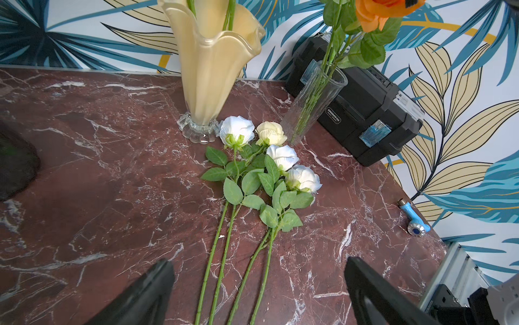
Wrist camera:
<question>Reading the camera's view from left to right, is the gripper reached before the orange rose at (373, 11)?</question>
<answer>Yes</answer>
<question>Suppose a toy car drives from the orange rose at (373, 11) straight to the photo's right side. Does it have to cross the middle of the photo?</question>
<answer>No</answer>
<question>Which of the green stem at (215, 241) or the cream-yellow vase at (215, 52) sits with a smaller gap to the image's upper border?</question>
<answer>The cream-yellow vase</answer>
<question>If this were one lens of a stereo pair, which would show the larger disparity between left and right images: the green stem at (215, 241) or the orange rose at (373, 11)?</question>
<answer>The orange rose</answer>
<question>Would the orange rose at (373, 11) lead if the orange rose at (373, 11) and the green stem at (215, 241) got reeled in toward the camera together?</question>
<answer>Yes</answer>
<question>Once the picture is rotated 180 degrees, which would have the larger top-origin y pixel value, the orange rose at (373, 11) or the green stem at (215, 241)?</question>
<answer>The orange rose</answer>
